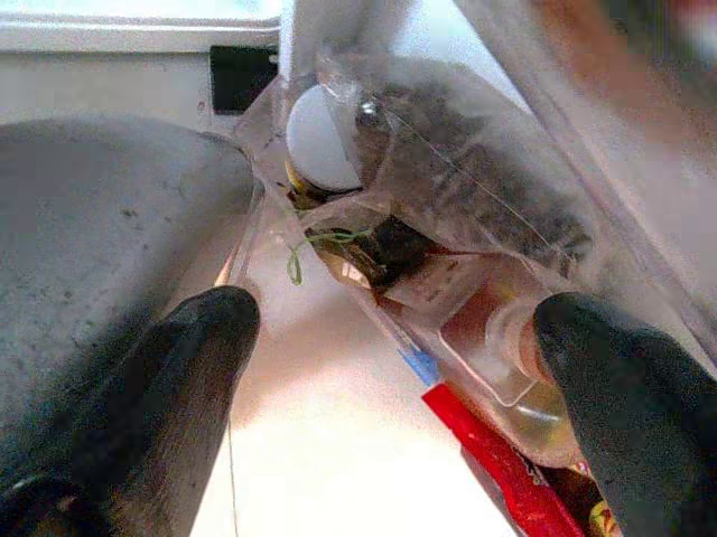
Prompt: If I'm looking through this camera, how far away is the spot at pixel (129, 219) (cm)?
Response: 9.5 cm from the camera.

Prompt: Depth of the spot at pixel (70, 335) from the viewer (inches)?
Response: Maybe 2.9 in.

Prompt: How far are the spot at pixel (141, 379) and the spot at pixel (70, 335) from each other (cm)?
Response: It comes to 2.0 cm.

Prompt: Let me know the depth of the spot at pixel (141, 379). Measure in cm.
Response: About 6.3 cm.

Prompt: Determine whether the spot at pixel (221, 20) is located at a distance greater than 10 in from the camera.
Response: Yes

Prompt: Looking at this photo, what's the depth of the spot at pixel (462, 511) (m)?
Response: The camera is 0.549 m from the spot at pixel (462, 511).

